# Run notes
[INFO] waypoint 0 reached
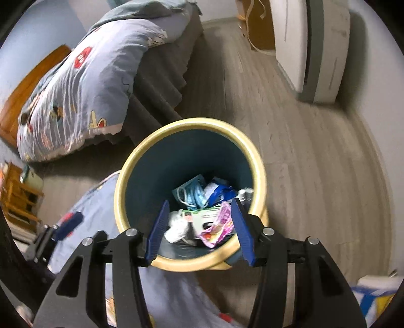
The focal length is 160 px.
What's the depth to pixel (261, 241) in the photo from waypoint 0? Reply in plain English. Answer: 6.7 cm.
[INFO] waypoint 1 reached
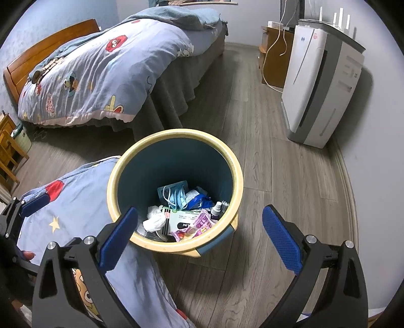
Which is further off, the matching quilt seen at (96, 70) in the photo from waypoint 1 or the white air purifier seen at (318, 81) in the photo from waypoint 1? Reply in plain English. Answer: The white air purifier, it's more distant.
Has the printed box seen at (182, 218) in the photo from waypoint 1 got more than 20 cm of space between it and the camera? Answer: yes
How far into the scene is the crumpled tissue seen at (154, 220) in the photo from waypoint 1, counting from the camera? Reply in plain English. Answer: 35.3 cm from the camera.
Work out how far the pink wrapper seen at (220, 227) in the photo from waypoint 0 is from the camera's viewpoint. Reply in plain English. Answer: Depth: 32.8 cm.
